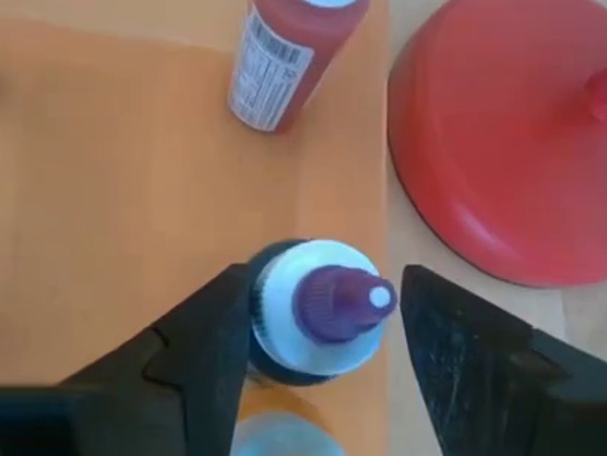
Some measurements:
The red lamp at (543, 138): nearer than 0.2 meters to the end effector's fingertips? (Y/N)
Y
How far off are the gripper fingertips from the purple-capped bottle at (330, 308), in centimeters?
2.5 centimeters
